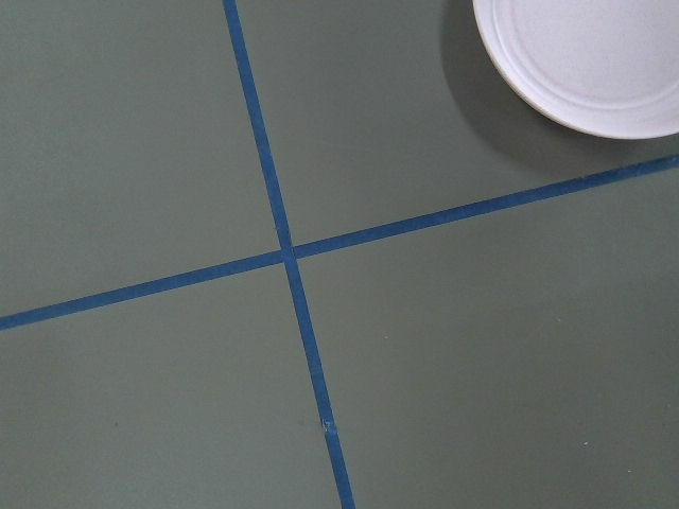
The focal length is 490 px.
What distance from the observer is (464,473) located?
1.235ft

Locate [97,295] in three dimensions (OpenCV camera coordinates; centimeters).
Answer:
(-19.1, 3.0, 38.7)

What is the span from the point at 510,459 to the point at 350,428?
0.407 ft

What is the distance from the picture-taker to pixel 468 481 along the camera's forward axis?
376 millimetres

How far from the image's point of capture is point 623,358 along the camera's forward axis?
377mm

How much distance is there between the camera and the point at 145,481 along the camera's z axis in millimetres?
381

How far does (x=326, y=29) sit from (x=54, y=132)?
9.09 inches

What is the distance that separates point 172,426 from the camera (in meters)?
0.382

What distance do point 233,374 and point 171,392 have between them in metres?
0.051

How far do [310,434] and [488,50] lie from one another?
31.6cm

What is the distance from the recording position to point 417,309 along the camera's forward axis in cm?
38.1

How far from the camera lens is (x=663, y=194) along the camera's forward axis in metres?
0.380

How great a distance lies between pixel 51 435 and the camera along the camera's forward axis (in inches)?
15.12

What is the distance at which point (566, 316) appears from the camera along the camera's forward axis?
0.379 m

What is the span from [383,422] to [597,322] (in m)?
0.181

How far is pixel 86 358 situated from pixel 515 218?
351 millimetres

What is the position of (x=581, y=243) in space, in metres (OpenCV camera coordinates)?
(0.187, -0.011, 0.381)

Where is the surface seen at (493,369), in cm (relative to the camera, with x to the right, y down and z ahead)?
(11.8, 8.6, 37.9)
